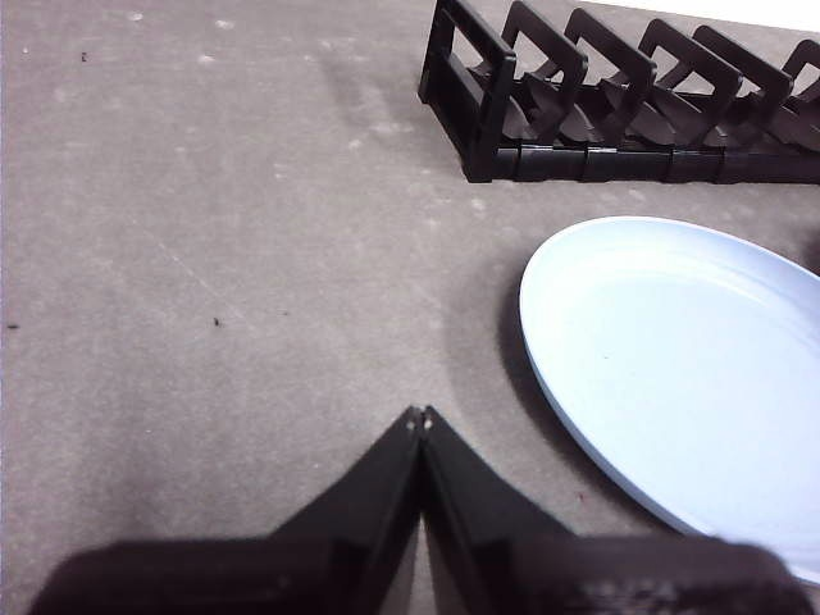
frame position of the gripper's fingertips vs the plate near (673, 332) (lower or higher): Lower
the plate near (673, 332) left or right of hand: Right
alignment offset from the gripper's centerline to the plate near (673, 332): 126 mm right; 41 mm down
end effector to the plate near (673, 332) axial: 153 mm
